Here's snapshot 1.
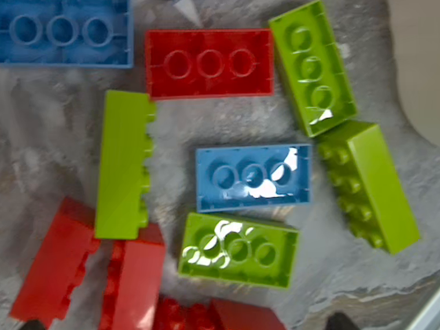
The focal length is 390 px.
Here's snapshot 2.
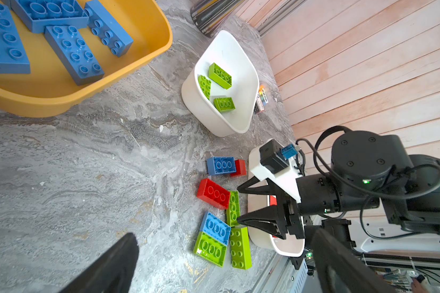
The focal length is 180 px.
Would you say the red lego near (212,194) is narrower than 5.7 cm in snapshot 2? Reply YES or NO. YES
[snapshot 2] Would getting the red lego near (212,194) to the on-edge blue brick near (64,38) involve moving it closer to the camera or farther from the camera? closer
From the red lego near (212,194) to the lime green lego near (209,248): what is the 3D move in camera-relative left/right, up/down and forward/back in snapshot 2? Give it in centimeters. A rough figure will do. left by 0, down by 8, back by 3
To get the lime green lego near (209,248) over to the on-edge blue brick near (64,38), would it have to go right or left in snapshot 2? left
